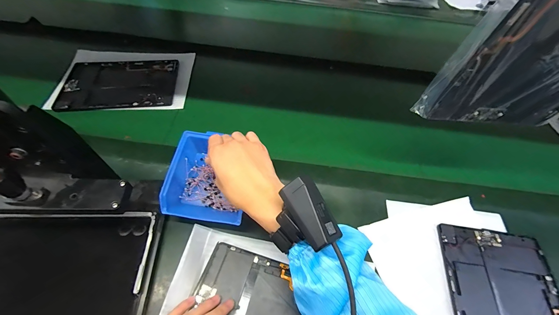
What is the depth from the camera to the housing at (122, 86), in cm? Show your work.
Edge pixels: (62, 87), (175, 83)
Physical size across the line of sight ≈ 25.3 cm
Size in the image = √((175 − 62)² + (87 − 83)²) = 113 px
Focal length ≈ 250 px
Depth = focal length × physical size ÷ size in the image = 250 × 25.3 ÷ 113 = 56.0 cm
